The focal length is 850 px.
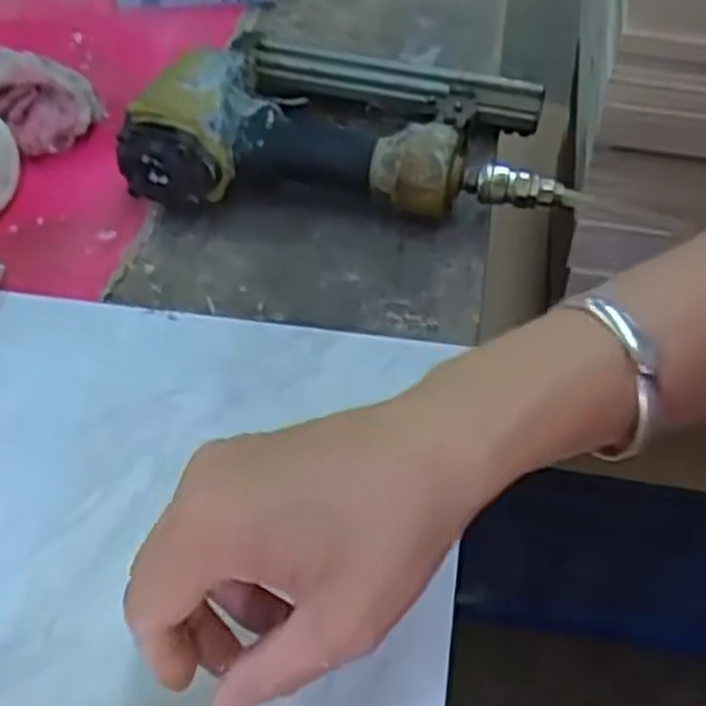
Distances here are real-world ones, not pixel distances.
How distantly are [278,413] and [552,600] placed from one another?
65.9 cm

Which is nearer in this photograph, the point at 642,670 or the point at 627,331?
the point at 627,331

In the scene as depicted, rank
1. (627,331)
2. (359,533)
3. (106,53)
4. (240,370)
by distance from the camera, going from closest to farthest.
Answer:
(359,533) → (627,331) → (240,370) → (106,53)

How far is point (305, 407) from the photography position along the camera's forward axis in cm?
42.4

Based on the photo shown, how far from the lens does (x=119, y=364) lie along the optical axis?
43.3cm

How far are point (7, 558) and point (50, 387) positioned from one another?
87mm

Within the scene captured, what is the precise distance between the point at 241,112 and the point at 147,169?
6.5cm

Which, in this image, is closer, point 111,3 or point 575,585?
point 111,3

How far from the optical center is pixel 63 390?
42.0cm

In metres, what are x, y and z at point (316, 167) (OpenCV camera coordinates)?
(-0.022, -0.111, 0.509)

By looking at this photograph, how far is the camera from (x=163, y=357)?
17.24 inches

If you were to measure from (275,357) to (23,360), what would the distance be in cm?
12.6

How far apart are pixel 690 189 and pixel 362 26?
28.1 cm

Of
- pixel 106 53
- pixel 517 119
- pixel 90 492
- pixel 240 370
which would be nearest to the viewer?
pixel 90 492

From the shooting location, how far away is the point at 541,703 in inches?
39.10

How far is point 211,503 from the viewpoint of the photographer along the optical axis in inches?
10.15

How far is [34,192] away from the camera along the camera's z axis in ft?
1.783

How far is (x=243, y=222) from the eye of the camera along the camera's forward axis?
1.690 ft

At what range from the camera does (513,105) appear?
549mm

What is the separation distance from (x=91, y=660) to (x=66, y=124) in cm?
35.1

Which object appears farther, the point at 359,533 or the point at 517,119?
the point at 517,119

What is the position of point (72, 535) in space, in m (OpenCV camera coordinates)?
(-0.126, 0.082, 0.381)

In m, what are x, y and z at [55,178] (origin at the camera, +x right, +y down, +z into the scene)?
(-0.193, -0.113, 0.555)
